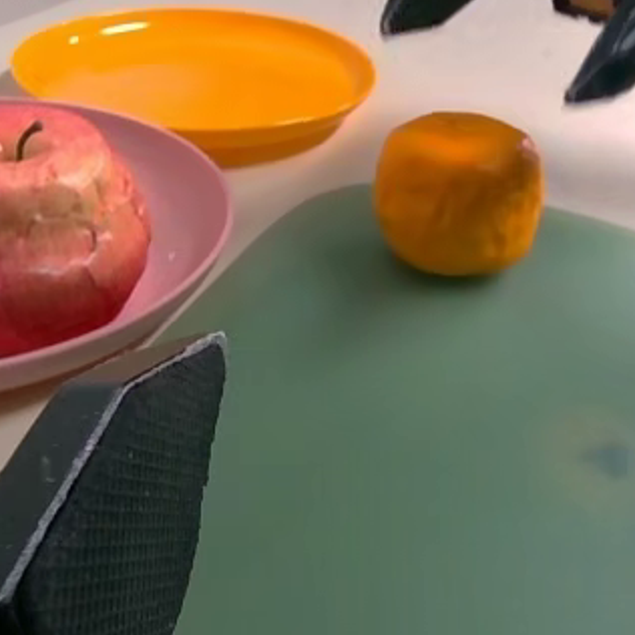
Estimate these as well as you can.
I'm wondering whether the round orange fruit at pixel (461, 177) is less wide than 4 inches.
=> yes
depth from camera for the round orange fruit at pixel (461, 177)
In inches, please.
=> 11.7
